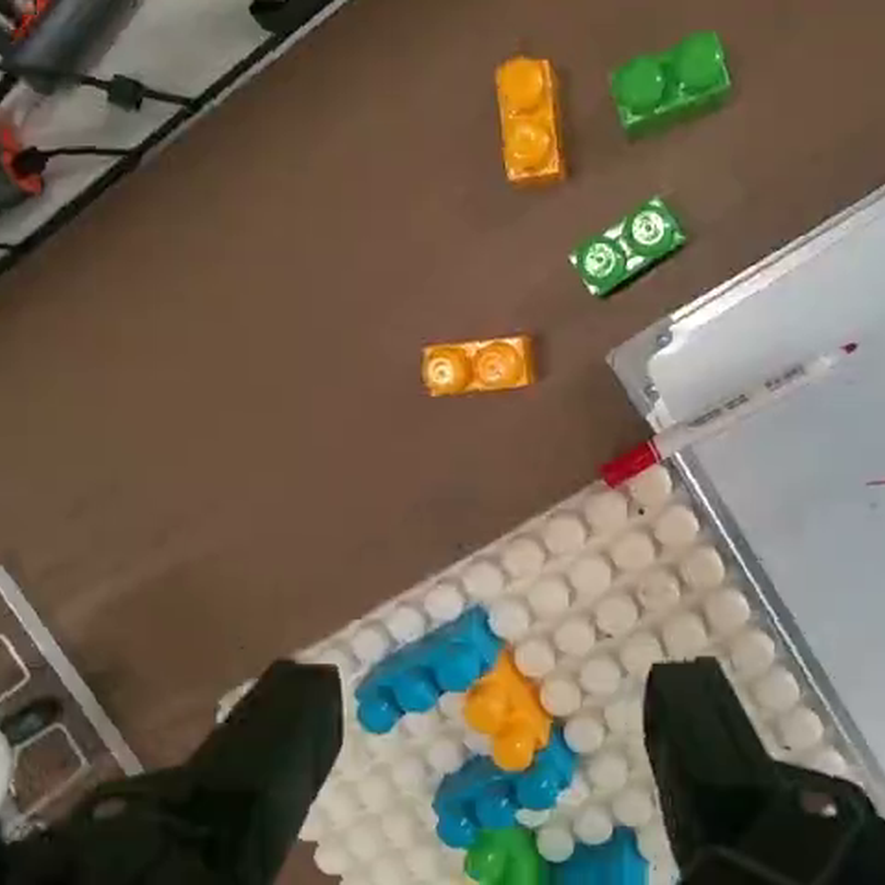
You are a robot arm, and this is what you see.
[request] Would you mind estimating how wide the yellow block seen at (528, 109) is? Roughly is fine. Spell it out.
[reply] three centimetres
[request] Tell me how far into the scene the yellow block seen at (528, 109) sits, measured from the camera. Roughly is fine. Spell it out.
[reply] thirty-nine centimetres
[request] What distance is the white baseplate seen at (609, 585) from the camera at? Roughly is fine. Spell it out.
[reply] forty-six centimetres
